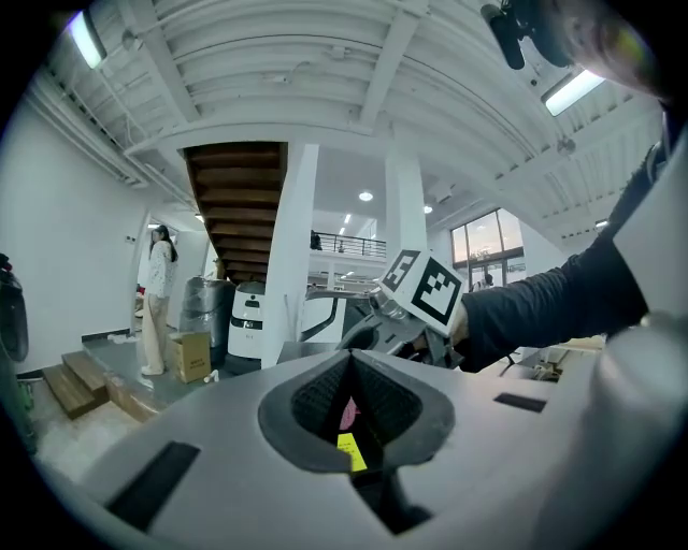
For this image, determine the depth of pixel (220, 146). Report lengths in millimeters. 1298
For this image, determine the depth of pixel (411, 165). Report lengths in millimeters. 1186
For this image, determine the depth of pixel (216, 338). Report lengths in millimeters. 1632
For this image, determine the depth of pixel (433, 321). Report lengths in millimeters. 143
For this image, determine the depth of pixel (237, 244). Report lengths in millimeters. 2332
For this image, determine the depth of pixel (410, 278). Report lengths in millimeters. 149
